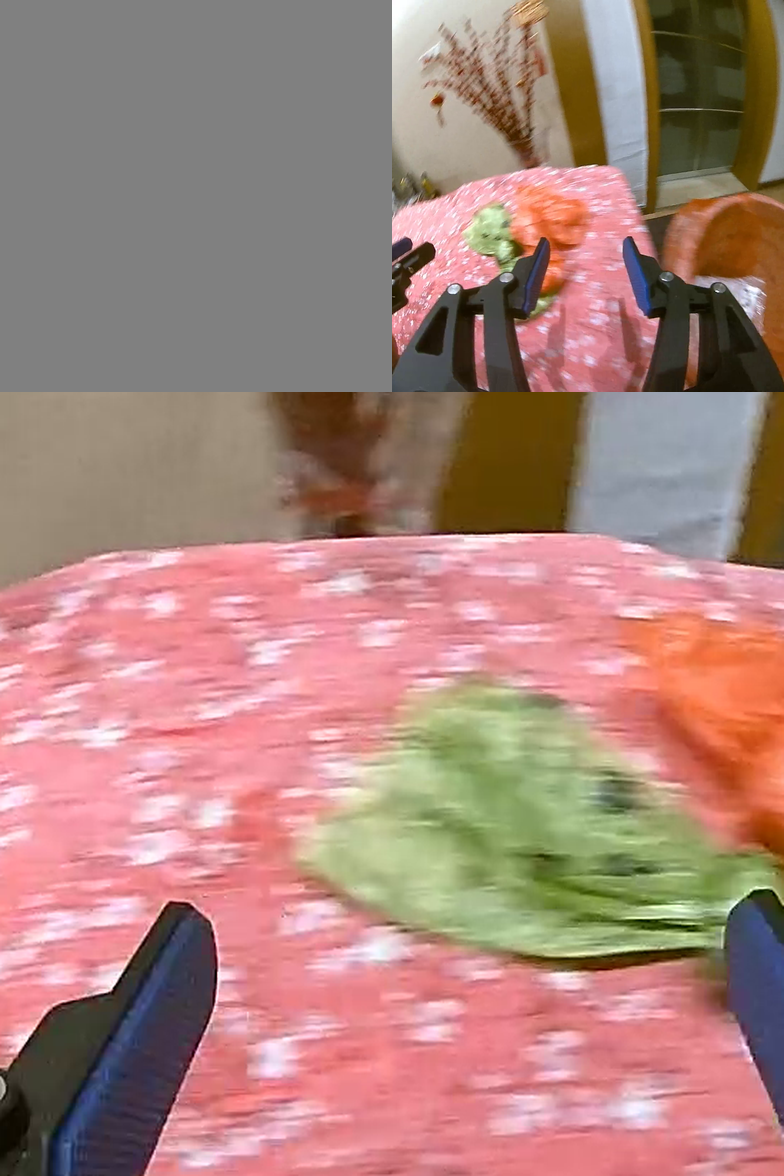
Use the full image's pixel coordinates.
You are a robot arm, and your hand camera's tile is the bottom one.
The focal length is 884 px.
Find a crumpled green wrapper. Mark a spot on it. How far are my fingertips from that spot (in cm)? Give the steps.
Where the fingertips would meet: pixel (471, 913), depth: about 13.1 cm
Crumpled green wrapper: pixel (520, 838), depth: about 22.4 cm
Forward = object depth - fingertip depth = 22.4 - 13.1 = 9.3 cm
Right of the fingertips: about 1.2 cm
Down from the fingertips: about 0.5 cm
Total distance = sqrt(forward^2 + right^2 + down^2) = sqrt(9.3^2 + 1.2^2 + 0.5^2) = 9.4 cm
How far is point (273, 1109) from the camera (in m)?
0.169
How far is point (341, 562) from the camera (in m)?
0.313
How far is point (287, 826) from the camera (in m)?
0.233
